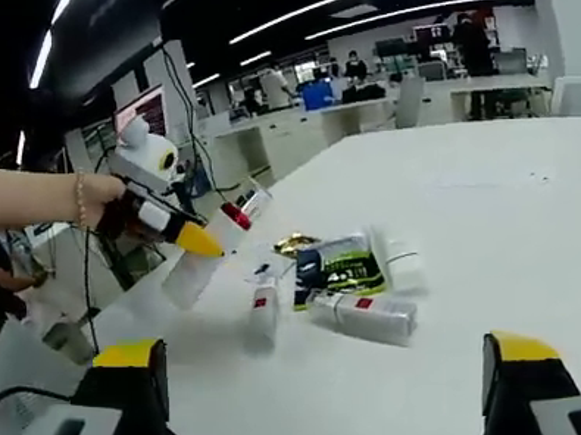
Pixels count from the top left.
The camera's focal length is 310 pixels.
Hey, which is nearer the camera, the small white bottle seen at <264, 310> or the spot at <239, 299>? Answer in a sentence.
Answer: The small white bottle seen at <264, 310> is nearer.
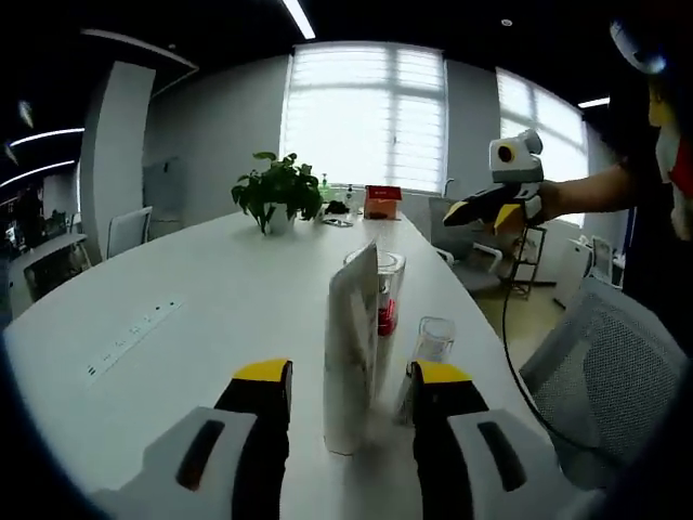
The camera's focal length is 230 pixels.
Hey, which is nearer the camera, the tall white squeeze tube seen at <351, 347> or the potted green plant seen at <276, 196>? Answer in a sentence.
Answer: The tall white squeeze tube is nearer.
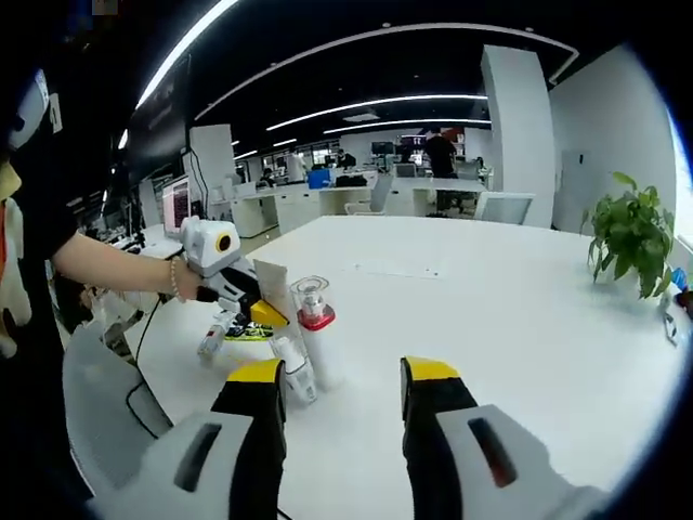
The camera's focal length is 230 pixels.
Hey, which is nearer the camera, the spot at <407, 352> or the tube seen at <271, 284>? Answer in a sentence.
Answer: The tube seen at <271, 284> is nearer.
